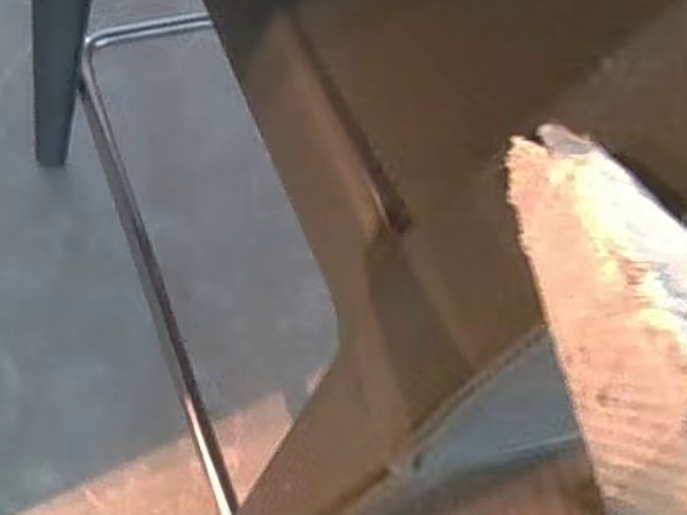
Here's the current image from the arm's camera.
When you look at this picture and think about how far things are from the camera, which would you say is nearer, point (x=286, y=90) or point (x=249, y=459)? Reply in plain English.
Of point (x=286, y=90) and point (x=249, y=459), the shallower in depth is point (x=286, y=90).
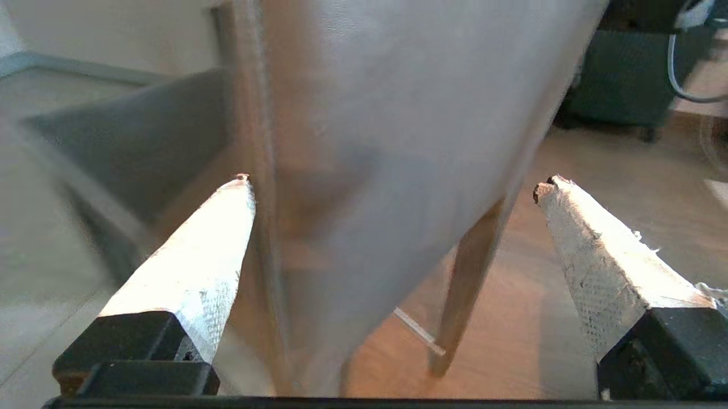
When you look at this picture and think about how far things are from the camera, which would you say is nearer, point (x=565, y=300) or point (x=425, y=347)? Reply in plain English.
Of point (x=565, y=300) and point (x=425, y=347), the shallower in depth is point (x=425, y=347).
